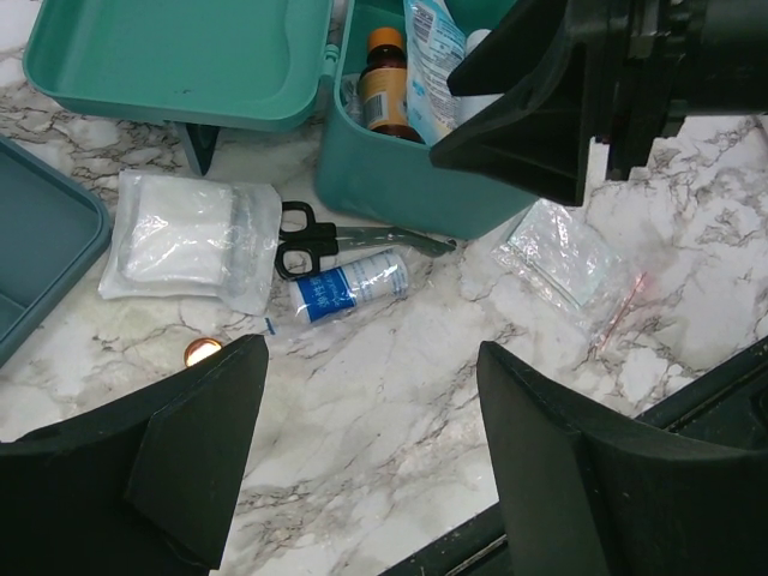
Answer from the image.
If a sideways scanning beam hits the small packet at [190, 237] after the brown bottle at [382, 84], is it travelling toward the right or left?
[A] right
[B] left
[B]
If this photo were rotated a quarter turn anticlockwise, which part would the dark teal compartment tray at [54, 222] end up in, top or bottom?
[A] top
[B] bottom
[B]
Which vertical rule-of-thirds line is the dark teal compartment tray at [54, 222] farther from: right or left?
[A] right
[B] left
[A]
If someone pokes the right side of the small packet at [190, 237] from the camera's perspective, does it slide closer or farther with respect to the brown bottle at [382, 84]?
[A] farther
[B] closer
[A]
